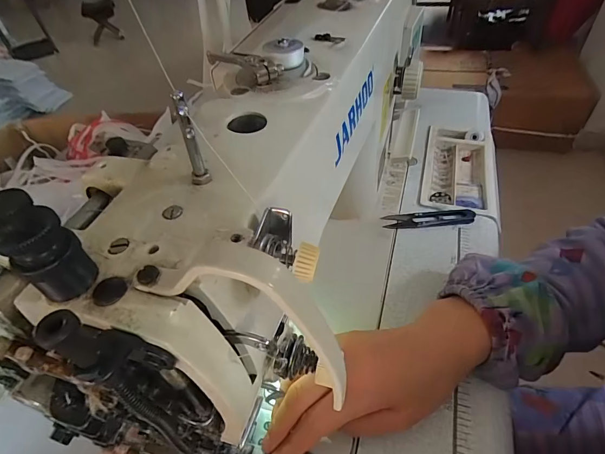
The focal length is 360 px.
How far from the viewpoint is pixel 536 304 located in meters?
0.29

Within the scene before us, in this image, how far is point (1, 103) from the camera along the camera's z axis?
82.26 inches

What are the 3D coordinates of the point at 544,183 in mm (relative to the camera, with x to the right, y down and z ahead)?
(1216, -219, 1831)

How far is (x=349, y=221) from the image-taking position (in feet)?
1.43

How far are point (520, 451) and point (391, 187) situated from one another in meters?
0.33

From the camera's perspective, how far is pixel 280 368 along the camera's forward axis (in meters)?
0.19

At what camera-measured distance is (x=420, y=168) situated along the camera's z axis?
50.5 centimetres

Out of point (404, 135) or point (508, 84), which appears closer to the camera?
point (404, 135)

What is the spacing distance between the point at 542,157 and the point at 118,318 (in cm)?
203.8

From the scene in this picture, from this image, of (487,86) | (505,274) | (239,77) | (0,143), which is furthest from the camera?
(487,86)

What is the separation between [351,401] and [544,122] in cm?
178.0

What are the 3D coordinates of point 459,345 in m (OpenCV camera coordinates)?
(0.117, 0.089, 0.272)

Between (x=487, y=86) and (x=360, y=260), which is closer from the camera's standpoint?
(x=360, y=260)

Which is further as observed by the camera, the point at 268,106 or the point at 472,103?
the point at 472,103

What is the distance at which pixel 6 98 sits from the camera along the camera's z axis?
6.882ft

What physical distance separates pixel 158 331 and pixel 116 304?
0.061ft

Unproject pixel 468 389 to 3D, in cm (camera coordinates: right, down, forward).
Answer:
(13.7, 13.4, 30.0)

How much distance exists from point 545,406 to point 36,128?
122.9 cm

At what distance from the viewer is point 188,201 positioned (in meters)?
0.15

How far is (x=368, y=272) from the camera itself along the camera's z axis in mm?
387

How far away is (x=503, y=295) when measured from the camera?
29.1 cm

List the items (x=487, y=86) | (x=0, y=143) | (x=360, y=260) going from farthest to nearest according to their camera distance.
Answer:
(x=487, y=86) → (x=0, y=143) → (x=360, y=260)

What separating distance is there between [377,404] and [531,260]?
0.679 ft
